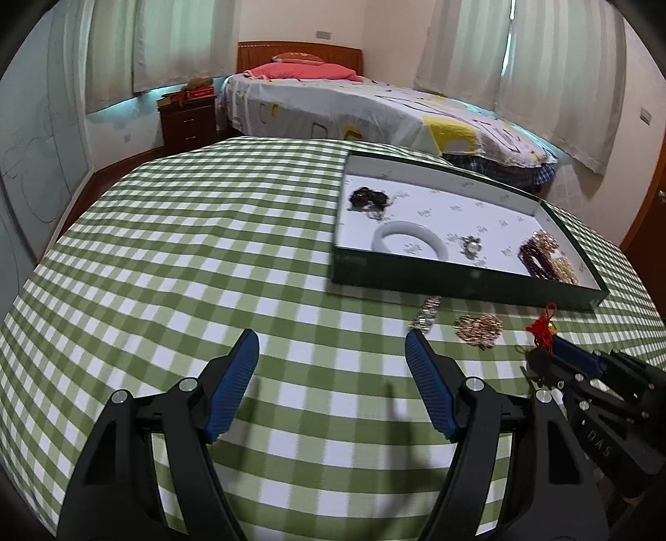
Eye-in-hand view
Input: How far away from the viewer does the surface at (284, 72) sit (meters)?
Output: 1.472
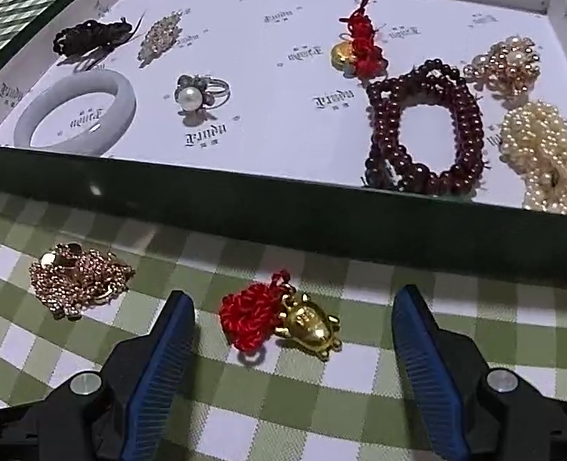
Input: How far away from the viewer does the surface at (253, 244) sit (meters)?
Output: 0.144
